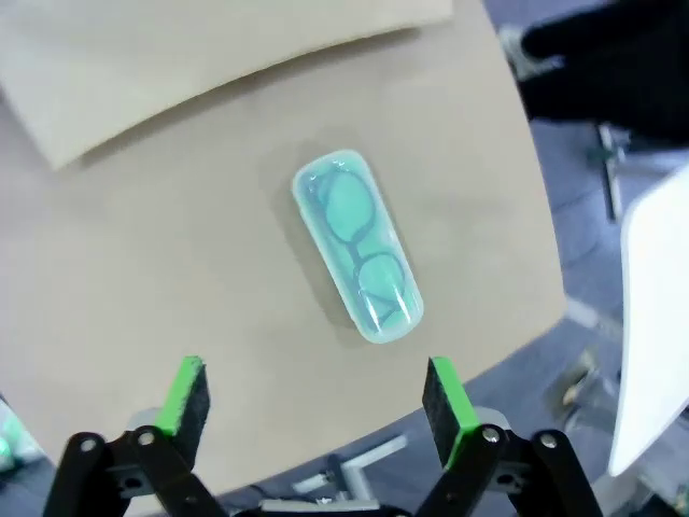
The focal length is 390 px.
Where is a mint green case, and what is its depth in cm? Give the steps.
Pixel: (336, 193)
Edges: (321, 158), (395, 338)
Span in pixels = sqrt((395 - 321)^2 + (338 - 158)^2) = 195 px
Actual span: about 15.8 cm
Distance from the camera = focal length * actual span / span in pixels = 390 * 15.8 / 195 = 31.6 cm
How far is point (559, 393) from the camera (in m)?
1.756
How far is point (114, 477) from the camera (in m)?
0.080
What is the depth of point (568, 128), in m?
1.423
